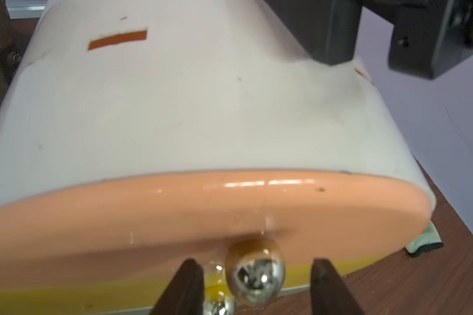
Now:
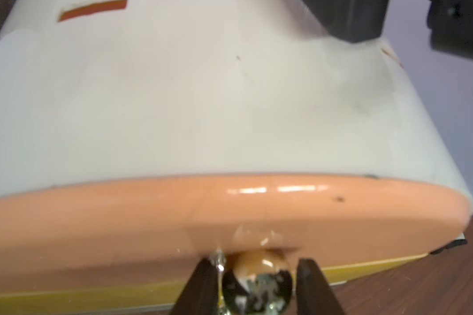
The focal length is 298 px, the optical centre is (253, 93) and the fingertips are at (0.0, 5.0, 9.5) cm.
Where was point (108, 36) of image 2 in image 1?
[128, 60]
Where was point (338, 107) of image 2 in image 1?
[318, 116]
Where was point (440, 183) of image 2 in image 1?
[402, 177]
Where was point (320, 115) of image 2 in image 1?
[303, 122]
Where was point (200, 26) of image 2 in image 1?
[203, 46]
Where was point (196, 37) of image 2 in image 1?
[200, 54]
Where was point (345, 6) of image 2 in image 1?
[323, 38]
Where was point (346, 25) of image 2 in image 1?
[325, 52]
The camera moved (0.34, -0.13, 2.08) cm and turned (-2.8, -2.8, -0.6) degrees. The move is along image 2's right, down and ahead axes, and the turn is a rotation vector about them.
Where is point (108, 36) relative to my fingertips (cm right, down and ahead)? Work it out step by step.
Same point in image 1: (128, 60)
Lens distortion: small
Without the rotation = (128, 60) rotated by (2.8, 2.8, 0.6) degrees = (144, 45)
Parallax in x = 144 - 108 = 36 px
Pixels from centre = 144 - 253 = -109 px
Depth = (focal length * move right - pixels from centre * move ahead) / parallax = (298 * 0.34 - (-109) * 2.08) / 36 = (101.32 - (-226.72)) / 36 = 328.04 / 36 = 9.1 cm
Right of the camera = (x - centre x) * depth / focal length = (108 - 253) * 9.1 / 298 = -4.4 cm
Down from the camera = (y - centre y) * depth / focal length = (36 - 93) * 9.1 / 298 = -1.7 cm
From the fingertips = (right, down, depth) - fingertips = (-4.4, -1.7, 9.1) - (0.0, 5.0, 9.5) = (-4.4, -6.7, -0.4) cm
Between the fingers? no
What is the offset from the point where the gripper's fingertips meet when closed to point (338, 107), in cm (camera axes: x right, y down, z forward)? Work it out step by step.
Same point in image 1: (318, 116)
Lens distortion: small
Without the rotation = (318, 116) rotated by (2.8, 2.8, 0.6) degrees = (333, 102)
Parallax in x = 333 - 338 = -5 px, too small to triangulate
Estimated depth ≈ 8.8 cm
Right of the camera = (x - centre x) * depth / focal length = (338 - 253) * 8.8 / 298 = 2.5 cm
Down from the camera = (y - centre y) * depth / focal length = (107 - 93) * 8.8 / 298 = 0.4 cm
From the fingertips = (right, down, depth) - fingertips = (2.5, 0.4, 8.8) - (0.0, 5.0, 9.5) = (2.5, -4.6, -0.7) cm
Between the fingers? no
